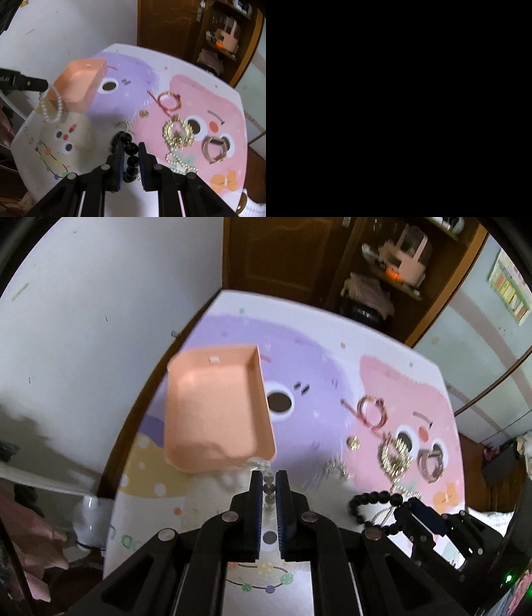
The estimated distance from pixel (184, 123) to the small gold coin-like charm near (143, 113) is 9.8 cm.
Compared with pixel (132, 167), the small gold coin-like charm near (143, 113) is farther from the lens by 14.5 cm.
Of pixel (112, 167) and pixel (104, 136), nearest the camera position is pixel (112, 167).
